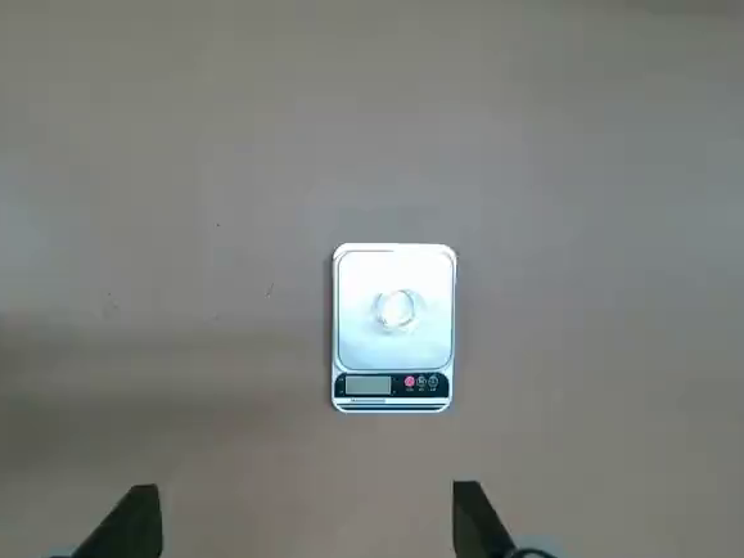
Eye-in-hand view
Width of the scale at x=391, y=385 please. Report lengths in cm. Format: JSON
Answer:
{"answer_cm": 14.2}
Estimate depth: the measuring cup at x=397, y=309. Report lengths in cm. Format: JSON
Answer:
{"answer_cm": 57.9}
